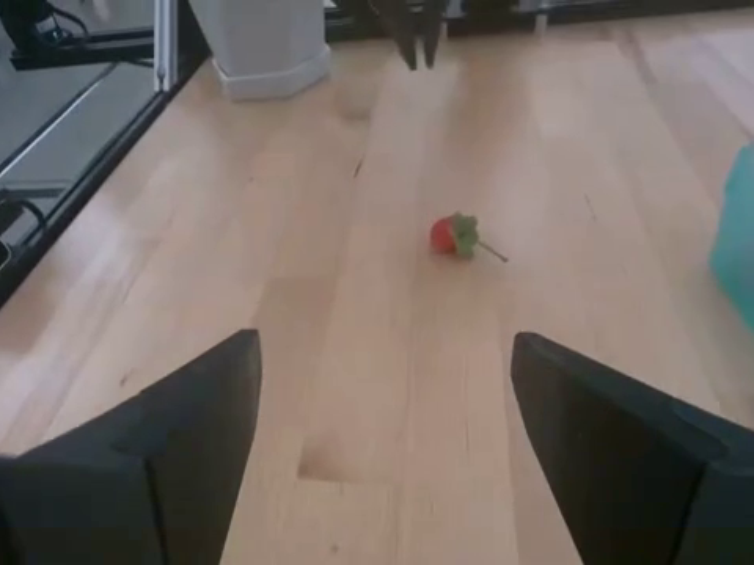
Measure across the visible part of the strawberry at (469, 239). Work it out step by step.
Actual size: about 2.6 cm
Edges: (467, 256), (474, 217)
Size in the image = sqrt((474 - 467)^2 + (256 - 217)^2) = 40 px
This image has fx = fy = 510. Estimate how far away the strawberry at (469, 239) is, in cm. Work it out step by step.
Depth = focal length * actual size / size in the image = 510 * 2.6 / 40 = 33.1 cm
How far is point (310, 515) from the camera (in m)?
0.217
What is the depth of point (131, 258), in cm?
36.8
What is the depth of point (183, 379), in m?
0.082
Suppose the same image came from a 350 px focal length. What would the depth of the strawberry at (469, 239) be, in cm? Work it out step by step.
Depth = focal length * actual size / size in the image = 350 * 2.6 / 40 = 22.8 cm
